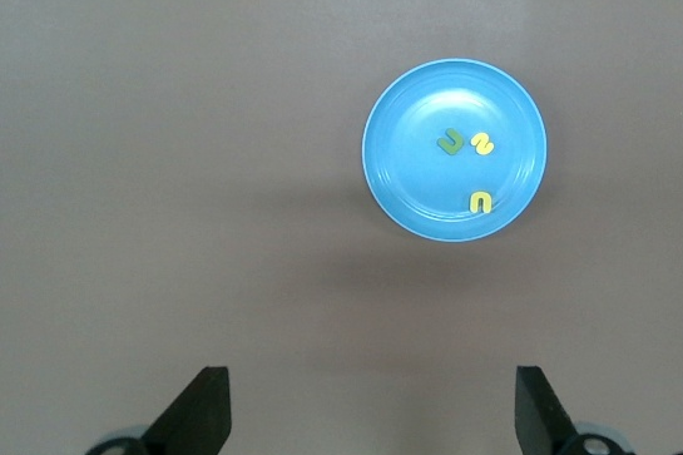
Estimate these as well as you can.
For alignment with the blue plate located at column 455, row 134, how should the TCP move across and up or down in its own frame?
right 65 mm; up 94 mm

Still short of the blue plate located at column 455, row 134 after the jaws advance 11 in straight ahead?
yes

